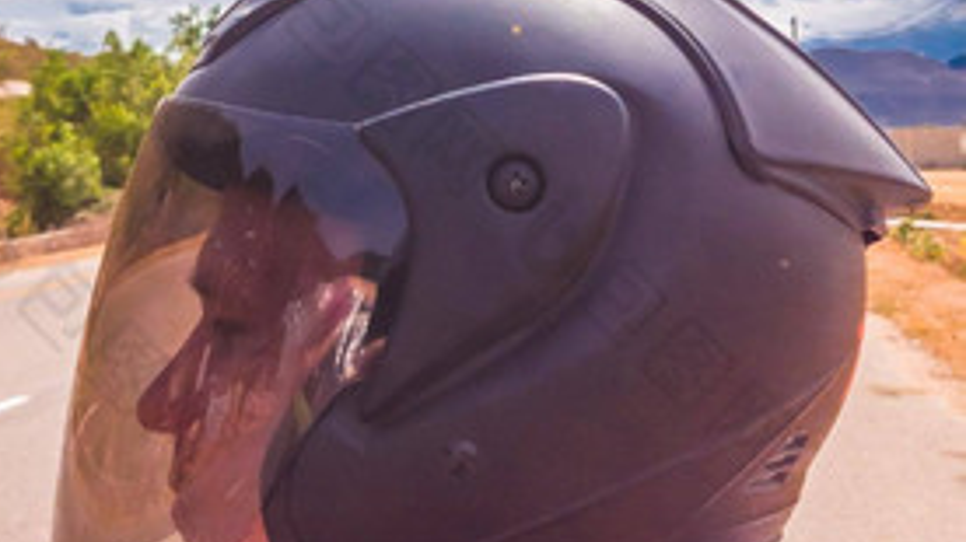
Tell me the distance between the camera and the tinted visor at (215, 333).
1.125 m, roughly.
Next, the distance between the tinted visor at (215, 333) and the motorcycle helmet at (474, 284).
Close to 0.133 m.
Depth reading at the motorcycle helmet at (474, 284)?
Its depth is about 1.050 m.
